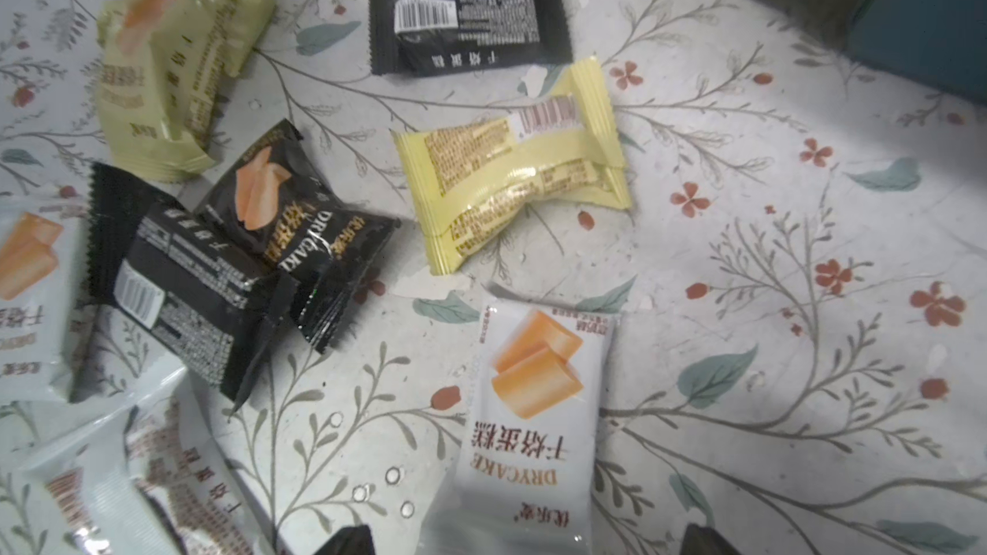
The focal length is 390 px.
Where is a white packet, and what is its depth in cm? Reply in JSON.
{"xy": [505, 524], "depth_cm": 12.3}
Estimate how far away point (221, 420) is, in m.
0.15
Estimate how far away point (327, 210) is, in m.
0.14
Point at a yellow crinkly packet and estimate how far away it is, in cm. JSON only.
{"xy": [548, 152], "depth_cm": 12.9}
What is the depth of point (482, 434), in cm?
12.6
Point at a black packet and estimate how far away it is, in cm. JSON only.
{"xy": [440, 33], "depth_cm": 16.3}
